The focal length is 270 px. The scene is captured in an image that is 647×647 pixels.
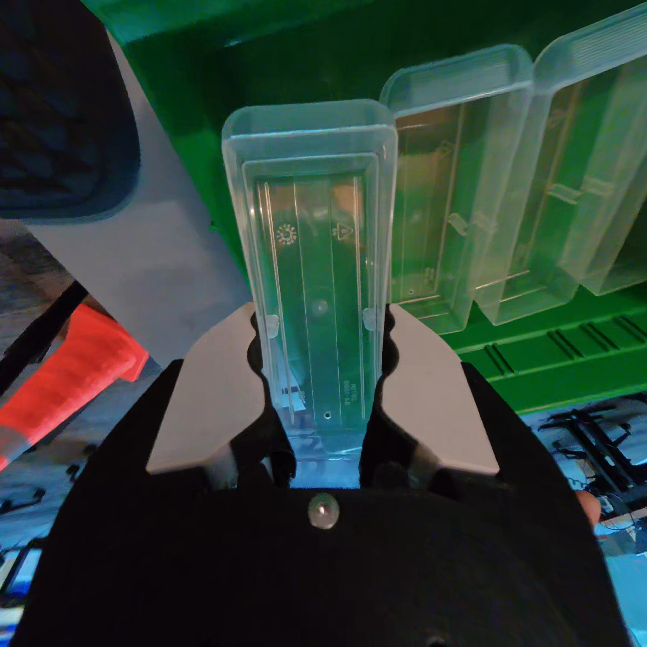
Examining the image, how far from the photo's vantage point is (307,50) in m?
0.118

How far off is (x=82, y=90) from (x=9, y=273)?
1.216m

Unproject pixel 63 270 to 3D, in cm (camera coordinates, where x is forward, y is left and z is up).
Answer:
(90.2, 86.3, 17.7)

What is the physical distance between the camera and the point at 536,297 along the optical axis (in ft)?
0.669

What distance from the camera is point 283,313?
11.7 cm

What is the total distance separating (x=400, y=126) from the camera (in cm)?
14.0

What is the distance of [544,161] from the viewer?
0.541 feet

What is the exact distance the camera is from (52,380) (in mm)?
854

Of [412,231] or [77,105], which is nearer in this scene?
[77,105]

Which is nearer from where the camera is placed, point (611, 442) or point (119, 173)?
point (119, 173)

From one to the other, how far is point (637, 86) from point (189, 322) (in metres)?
0.292

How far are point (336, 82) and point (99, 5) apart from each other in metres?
0.092

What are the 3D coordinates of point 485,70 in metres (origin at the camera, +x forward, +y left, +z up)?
(0.103, -0.062, 0.096)

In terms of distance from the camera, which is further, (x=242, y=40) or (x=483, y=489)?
(x=242, y=40)

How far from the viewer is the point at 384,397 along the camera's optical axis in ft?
0.254

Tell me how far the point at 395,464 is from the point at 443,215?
16.5 centimetres

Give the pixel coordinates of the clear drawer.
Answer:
(311,245)

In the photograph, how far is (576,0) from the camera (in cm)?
11.8
